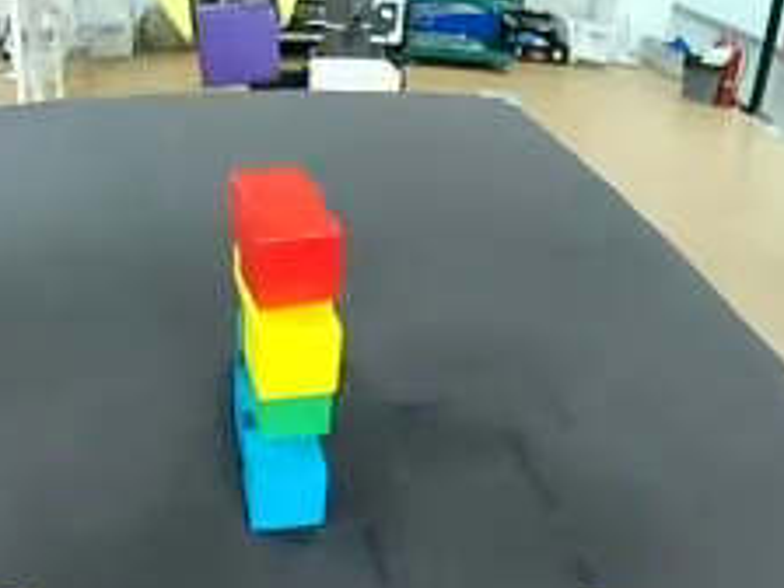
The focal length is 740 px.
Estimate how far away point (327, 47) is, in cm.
260.4
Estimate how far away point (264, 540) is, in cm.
29.3
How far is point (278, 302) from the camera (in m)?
0.266
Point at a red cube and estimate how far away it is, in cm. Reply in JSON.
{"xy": [285, 229], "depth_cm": 26.1}
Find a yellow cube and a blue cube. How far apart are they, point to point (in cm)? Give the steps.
Yellow cube: at (292, 344), depth ≈ 26.4 cm
Blue cube: at (285, 467), depth ≈ 28.7 cm
Gap across the image ≈ 4.8 cm
Depth gap = 28.7 - 26.4 = 2.3 cm
Straight-line distance = sqrt(gap across the image^2 + depth gap^2) = sqrt(4.8^2 + 2.3^2) = 5.3 cm
